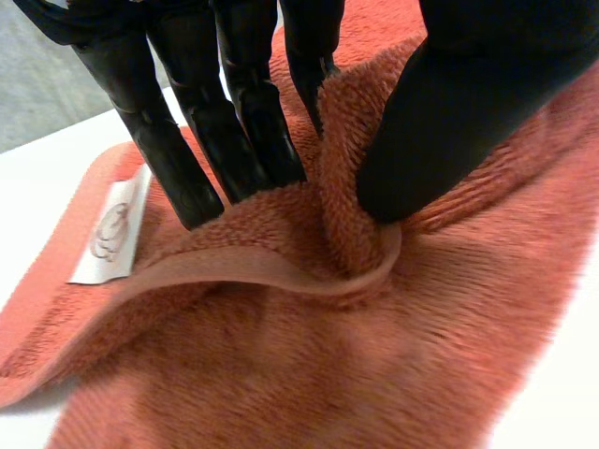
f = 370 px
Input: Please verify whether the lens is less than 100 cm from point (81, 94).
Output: Yes
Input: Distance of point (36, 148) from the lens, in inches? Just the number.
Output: 20.4
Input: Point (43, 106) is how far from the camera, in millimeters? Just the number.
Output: 536
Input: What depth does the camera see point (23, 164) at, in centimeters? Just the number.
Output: 48.9
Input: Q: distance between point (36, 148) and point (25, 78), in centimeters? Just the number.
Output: 9.9
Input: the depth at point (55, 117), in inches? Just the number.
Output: 21.6
